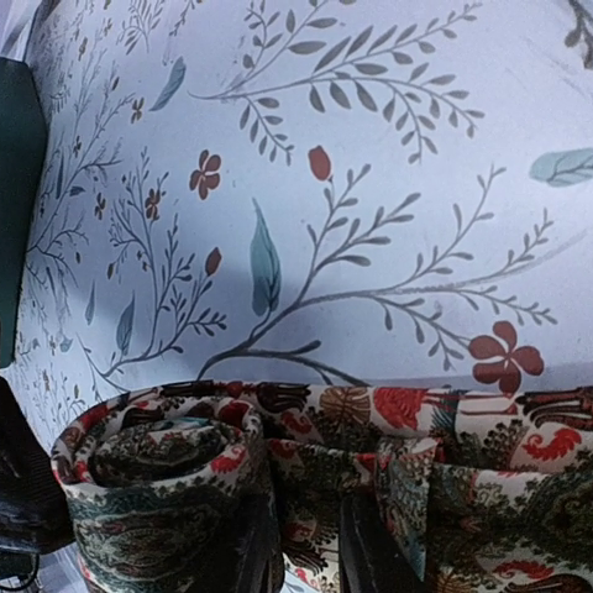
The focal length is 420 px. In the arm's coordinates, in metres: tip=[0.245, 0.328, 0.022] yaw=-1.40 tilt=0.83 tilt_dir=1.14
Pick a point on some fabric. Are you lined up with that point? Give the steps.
Fabric: pixel (562, 491)
Spot straight below the gripper: (305, 509)
Offset right in the image ~ 0.057 m
Offset up in the image ~ 0.018 m
Image right, in the arm's axes = (cos(yaw), sin(yaw)) = (cos(-1.40), sin(-1.40)) = (0.170, -0.985)
Image up, in the arm's axes = (-sin(yaw), cos(yaw)) = (0.985, 0.170)
Move = offset right * image right + offset up * image up = 0.057 * (0.170, -0.985) + 0.018 * (0.985, 0.170) = (0.027, -0.053) m
Target = tip + move = (0.245, 0.328) + (0.027, -0.053) = (0.272, 0.275) m
Length of the move = sqrt(0.027**2 + (-0.053)**2) = 0.059 m
Lined up (within 0.02 m)? 0.059 >= 0.02, so no
